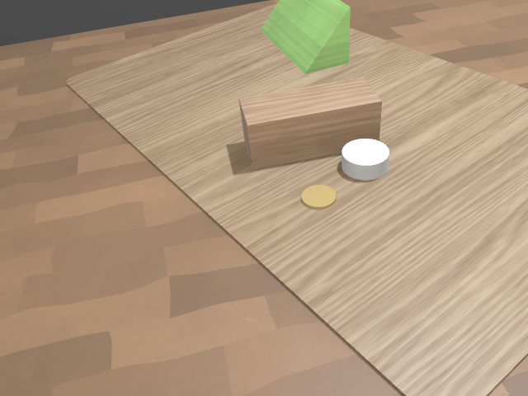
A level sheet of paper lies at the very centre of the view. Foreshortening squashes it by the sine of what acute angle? ~40 degrees
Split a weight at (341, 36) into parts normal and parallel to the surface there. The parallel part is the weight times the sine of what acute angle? ~90 degrees
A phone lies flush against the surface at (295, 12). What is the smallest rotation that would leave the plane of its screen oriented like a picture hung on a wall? ~41 degrees
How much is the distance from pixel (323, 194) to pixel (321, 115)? ~0.053 m
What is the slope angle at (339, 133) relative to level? ~90 degrees
